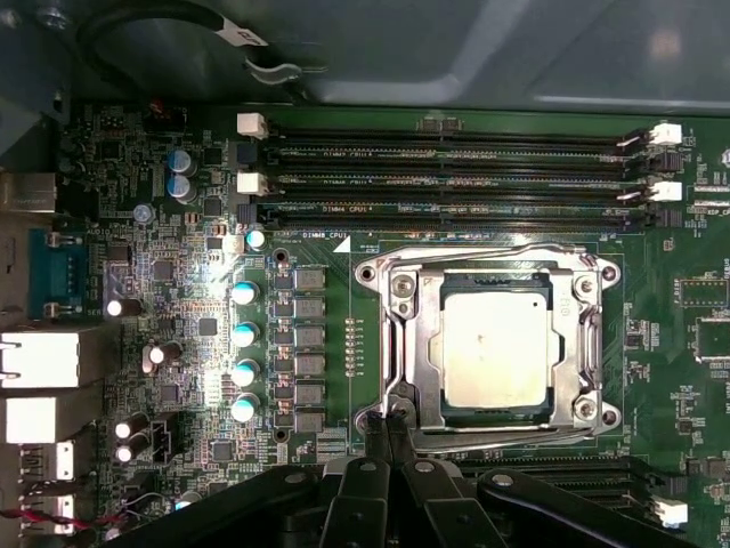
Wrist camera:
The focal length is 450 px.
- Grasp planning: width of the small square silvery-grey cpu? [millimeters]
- About 39 millimetres.
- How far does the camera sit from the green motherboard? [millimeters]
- Roughly 169 millimetres.
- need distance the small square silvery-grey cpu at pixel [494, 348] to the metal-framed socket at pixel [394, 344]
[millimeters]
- Close to 37 millimetres.
